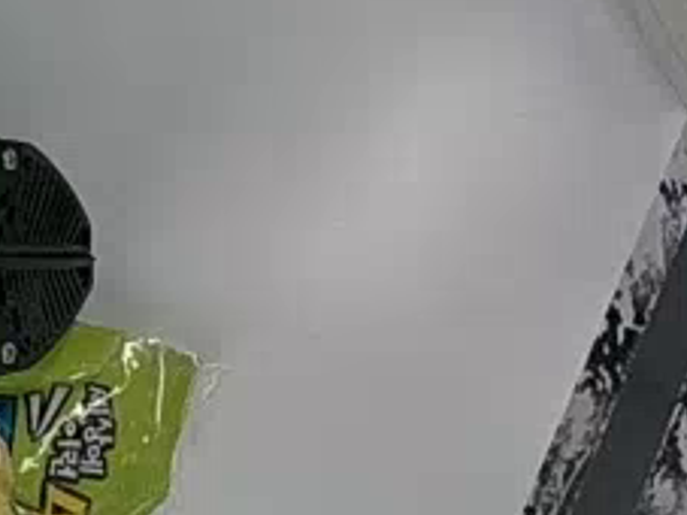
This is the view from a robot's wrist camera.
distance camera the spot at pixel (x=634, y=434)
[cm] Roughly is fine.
197 cm
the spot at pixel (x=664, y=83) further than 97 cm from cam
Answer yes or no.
No
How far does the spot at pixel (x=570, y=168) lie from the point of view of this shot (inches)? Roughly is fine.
15 in
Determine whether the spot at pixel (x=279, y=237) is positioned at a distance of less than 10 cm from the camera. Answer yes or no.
No
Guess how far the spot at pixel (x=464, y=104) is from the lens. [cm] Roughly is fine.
33 cm
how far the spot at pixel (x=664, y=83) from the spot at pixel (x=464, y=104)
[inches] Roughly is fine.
8 in
